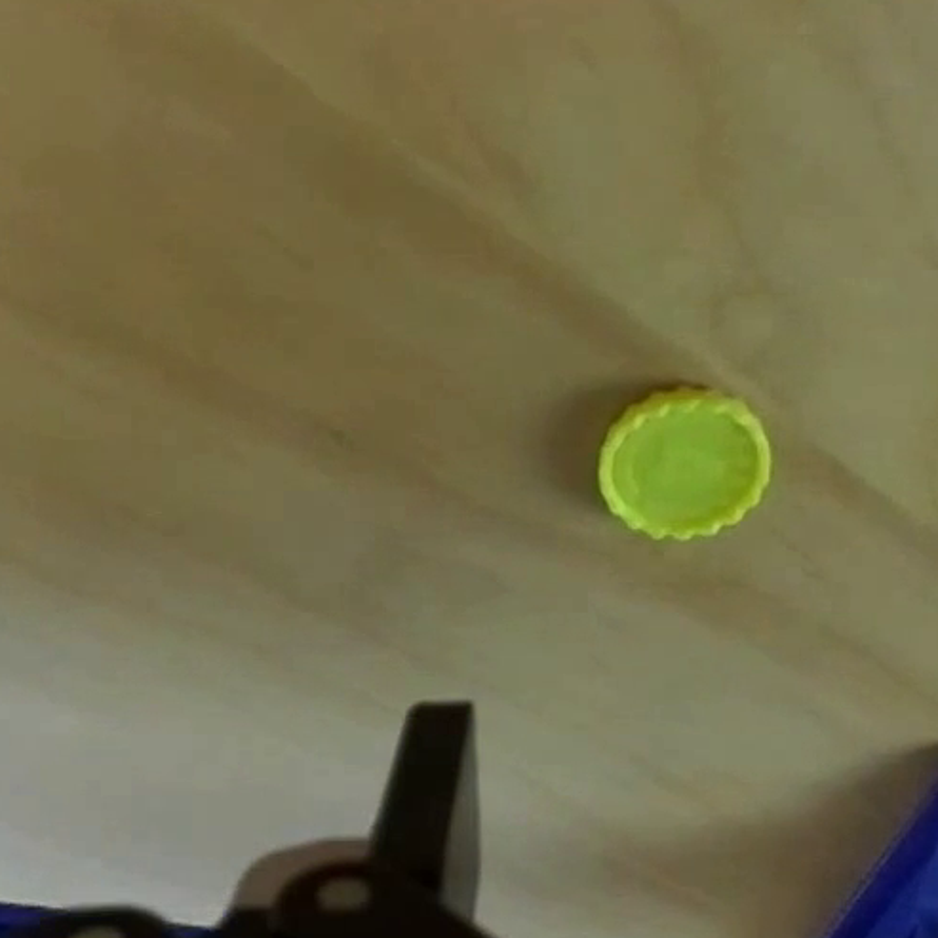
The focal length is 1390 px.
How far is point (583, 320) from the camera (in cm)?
24.3
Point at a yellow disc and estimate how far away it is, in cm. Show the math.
Location: (685, 463)
Edge pixels: (596, 464), (771, 464)
Size in the image = 771 - 596 = 175 px
Actual size ≈ 3.3 cm
Distance from the camera = focal length × actual size / size in the image = 1390 × 3.3 / 175 = 26.2 cm
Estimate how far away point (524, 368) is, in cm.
24.9
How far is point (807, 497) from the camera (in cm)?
27.3
